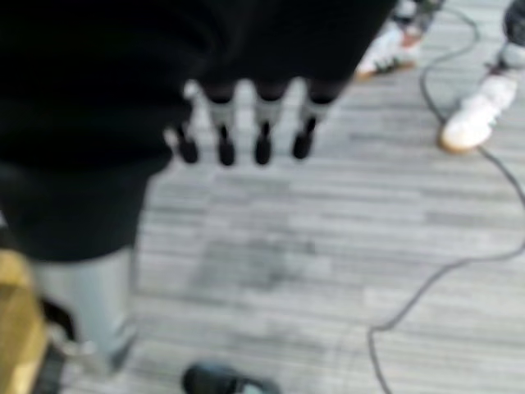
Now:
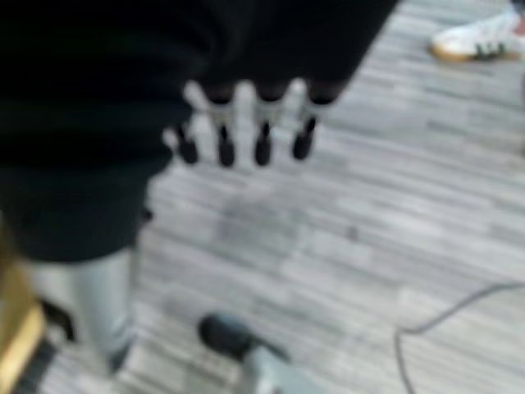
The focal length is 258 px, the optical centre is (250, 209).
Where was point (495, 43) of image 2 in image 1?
[390, 58]
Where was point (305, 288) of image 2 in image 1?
[279, 312]
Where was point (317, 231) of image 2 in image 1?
[278, 254]
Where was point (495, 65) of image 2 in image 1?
[394, 75]
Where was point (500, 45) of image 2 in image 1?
[394, 58]
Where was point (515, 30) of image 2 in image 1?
[402, 44]
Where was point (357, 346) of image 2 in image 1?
[338, 357]
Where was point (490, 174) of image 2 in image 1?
[414, 168]
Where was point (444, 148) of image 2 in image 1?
[370, 154]
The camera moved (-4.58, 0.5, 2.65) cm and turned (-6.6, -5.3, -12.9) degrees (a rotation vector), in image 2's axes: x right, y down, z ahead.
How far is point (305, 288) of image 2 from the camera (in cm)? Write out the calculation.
Match in image 1: (279, 312)
Lens distortion: small
Without the rotation = (279, 312) rotated by (6.6, 5.3, 12.9) degrees = (282, 286)
Shift in x = 282 - 305 = -23 px
Pixels from centre = 282 - 250 = 32 px
Depth = (focal length × move right - pixels from centre × move ahead) / shift = (258 × (-4.58) - 32 × 2.65) / (-23) = (-1181.64 - 84.8) / (-23) = -1266.44 / (-23) = 55.1 cm
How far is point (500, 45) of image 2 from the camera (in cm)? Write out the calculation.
Match in image 1: (394, 58)
Lens distortion: too large to triangulate
Estimated depth ≈ 67.5 cm
